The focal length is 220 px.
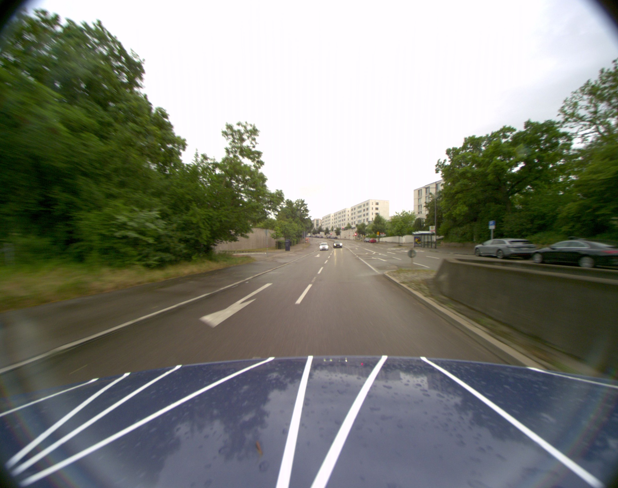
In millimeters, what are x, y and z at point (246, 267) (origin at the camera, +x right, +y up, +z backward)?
(-4554, -1709, -16149)

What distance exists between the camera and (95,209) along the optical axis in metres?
9.81

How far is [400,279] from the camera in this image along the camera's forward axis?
8.95 metres

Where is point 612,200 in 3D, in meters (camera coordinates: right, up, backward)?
(21.55, 3.05, -15.36)

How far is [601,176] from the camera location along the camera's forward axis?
1410cm

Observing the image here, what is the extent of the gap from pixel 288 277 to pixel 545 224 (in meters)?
28.5

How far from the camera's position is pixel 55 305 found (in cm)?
598

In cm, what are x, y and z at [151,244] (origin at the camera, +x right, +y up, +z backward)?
(-709, -4, -994)

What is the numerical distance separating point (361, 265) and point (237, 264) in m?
9.73

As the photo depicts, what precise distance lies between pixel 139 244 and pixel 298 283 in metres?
7.03

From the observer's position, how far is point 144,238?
32.9 ft

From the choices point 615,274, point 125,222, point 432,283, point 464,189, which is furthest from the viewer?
point 464,189

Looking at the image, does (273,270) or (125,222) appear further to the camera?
(273,270)

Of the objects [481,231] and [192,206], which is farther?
[481,231]

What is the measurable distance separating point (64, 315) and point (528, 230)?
34388 millimetres

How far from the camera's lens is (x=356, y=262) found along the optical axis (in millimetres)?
18297

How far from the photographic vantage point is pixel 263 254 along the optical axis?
31.0m

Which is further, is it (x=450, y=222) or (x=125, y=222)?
(x=450, y=222)

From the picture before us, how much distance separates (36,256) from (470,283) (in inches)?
518

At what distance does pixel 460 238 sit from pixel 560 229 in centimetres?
1666

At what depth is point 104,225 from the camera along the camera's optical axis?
8.45 metres

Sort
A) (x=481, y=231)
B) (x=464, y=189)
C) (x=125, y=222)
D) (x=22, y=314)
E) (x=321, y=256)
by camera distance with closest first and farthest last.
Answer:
(x=22, y=314) → (x=125, y=222) → (x=321, y=256) → (x=481, y=231) → (x=464, y=189)

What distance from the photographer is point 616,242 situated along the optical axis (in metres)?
15.0
